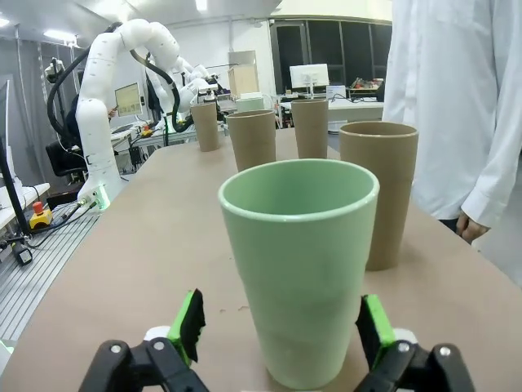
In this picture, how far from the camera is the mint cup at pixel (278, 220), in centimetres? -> 12.5 cm
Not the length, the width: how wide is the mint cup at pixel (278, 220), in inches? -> 2.8 in
